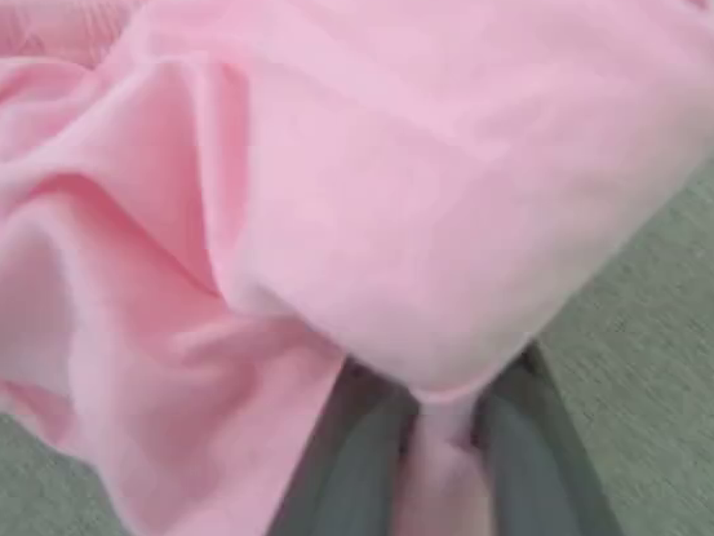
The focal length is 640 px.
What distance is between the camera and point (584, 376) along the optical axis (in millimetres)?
167

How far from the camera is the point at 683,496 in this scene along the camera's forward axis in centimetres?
15.8

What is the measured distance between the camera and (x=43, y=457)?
186 mm

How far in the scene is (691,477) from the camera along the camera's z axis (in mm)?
158

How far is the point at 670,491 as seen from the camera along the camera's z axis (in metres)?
0.159

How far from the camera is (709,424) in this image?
6.32 inches

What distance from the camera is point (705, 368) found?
16.4 cm
